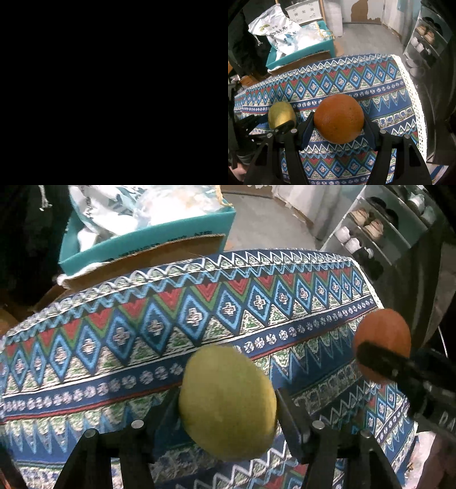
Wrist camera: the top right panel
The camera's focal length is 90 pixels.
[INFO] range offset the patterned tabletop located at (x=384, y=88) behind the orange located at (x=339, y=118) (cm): 11.1
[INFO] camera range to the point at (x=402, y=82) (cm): 18.4
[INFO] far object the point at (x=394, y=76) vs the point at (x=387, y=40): point at (x=387, y=40)
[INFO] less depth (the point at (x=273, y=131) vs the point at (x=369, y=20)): point at (x=273, y=131)
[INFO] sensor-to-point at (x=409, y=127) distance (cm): 14.0
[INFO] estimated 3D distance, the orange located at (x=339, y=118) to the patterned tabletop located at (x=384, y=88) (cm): 16.4
